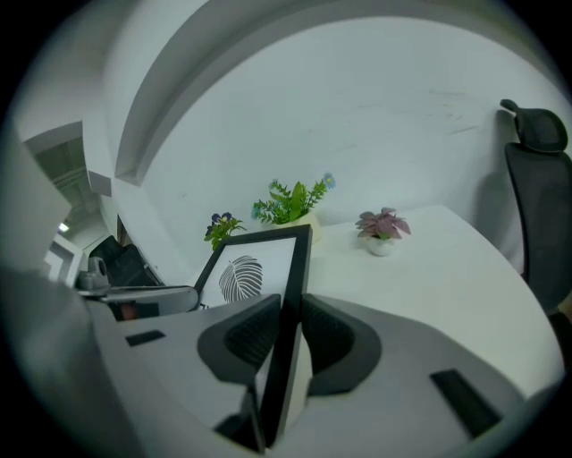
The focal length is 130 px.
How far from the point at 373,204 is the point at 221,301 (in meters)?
0.424

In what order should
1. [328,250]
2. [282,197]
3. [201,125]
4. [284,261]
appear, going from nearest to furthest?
[284,261] → [328,250] → [282,197] → [201,125]

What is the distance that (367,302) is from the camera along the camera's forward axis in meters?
0.166

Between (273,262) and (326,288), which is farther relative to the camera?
(326,288)

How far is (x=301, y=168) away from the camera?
37.2 cm

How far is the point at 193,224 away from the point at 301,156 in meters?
0.646

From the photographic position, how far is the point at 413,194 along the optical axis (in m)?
0.307

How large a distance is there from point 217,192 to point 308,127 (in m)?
0.405

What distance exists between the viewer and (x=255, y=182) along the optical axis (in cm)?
43.3

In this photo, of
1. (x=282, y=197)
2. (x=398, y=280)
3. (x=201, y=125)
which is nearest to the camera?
(x=398, y=280)

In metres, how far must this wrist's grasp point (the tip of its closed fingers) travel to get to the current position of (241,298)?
0.056

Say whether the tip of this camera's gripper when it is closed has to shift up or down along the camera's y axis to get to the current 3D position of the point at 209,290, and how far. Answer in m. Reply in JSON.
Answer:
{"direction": "down", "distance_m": 0.026}

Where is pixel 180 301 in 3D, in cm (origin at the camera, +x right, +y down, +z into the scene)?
(-11.5, 8.0, 11.0)

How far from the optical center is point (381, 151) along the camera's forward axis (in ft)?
0.947

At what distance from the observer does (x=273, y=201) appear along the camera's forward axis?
36.4 cm

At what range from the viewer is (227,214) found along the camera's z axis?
14.14 inches

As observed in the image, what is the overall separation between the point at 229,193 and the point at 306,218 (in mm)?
325

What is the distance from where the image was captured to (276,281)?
13.1 centimetres

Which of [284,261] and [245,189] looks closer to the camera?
[284,261]

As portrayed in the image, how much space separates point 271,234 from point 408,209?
401 millimetres

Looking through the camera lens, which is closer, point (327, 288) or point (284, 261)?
point (284, 261)

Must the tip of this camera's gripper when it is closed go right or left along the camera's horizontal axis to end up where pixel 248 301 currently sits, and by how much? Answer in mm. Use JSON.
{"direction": "left", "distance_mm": 23}

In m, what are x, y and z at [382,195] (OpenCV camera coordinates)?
(0.268, -0.091, 0.339)

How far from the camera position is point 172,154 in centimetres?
46.7

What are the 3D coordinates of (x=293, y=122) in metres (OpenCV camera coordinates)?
(0.013, -0.285, 0.316)

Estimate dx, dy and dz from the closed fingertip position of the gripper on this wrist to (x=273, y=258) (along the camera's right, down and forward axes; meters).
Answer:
(-0.010, -0.018, 0.039)

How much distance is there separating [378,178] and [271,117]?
0.347 metres
